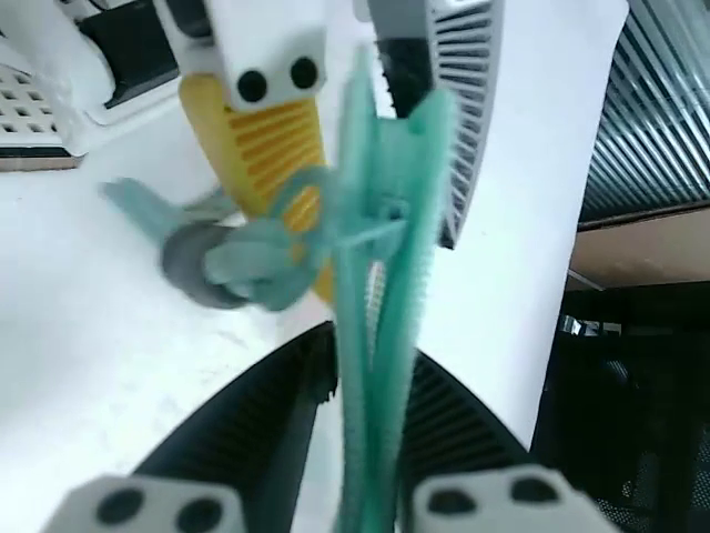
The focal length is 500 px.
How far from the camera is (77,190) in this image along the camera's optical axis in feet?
0.884

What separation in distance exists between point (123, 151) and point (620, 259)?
110.2 centimetres

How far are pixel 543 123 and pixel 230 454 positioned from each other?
56.6 cm

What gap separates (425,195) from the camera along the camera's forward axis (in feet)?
0.336

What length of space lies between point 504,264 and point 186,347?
1.131ft

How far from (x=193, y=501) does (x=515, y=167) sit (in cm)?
52.1

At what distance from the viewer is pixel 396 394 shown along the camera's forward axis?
0.103 meters

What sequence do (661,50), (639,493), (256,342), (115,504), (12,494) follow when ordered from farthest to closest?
(661,50)
(639,493)
(256,342)
(12,494)
(115,504)

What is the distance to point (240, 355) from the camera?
338 mm

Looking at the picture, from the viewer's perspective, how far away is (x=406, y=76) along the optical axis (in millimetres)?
132

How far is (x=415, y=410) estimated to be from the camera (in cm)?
10.1

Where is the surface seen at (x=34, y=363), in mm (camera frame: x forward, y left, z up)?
(260, 172, -50)

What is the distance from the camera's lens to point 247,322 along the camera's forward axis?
34.1 centimetres

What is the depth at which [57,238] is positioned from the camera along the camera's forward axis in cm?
26.5

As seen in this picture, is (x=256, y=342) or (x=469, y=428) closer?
(x=469, y=428)

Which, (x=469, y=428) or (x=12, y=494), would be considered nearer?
(x=469, y=428)

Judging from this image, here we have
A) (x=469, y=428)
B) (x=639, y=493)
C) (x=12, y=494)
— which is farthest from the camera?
(x=639, y=493)

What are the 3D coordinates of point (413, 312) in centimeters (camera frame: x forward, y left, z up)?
(10.5, -1.0, -1.0)

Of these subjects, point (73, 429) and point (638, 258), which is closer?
point (73, 429)

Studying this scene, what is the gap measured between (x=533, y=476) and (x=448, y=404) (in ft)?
0.077

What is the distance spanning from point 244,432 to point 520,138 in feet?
1.701

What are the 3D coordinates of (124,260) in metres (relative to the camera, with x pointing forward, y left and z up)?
(0.287, 0.138, 0.004)

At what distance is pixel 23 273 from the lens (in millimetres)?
255
